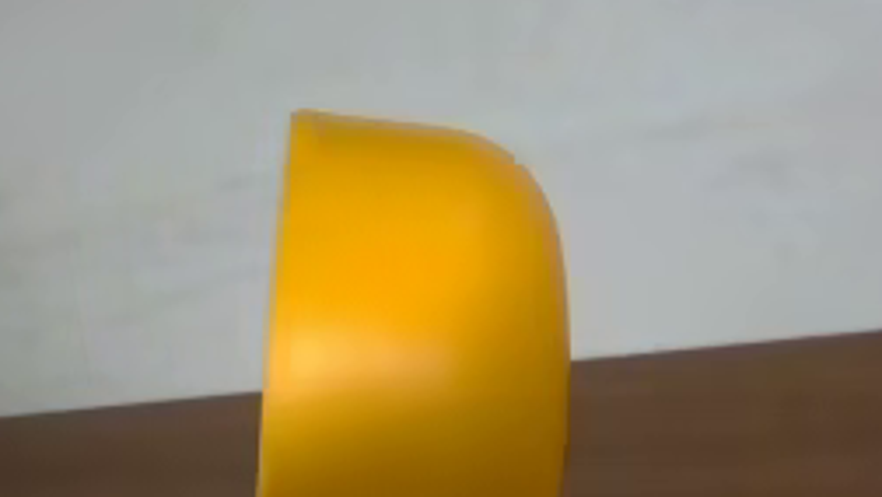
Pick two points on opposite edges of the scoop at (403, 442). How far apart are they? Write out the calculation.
True size ≈ 2.6 cm
Edges: (264, 434), (561, 453)
Apparent size = √((561 - 264)² + (453 - 434)²) = 298 px
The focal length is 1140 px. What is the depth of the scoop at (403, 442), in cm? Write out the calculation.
Depth = focal length × true size / apparent size = 1140 × 2.6 / 298 = 9.9 cm
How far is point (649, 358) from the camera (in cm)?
59.0
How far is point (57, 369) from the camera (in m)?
0.799
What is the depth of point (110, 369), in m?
0.776
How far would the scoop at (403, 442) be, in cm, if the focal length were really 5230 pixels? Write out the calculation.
Depth = focal length × true size / apparent size = 5230 × 2.6 / 298 = 45.6 cm
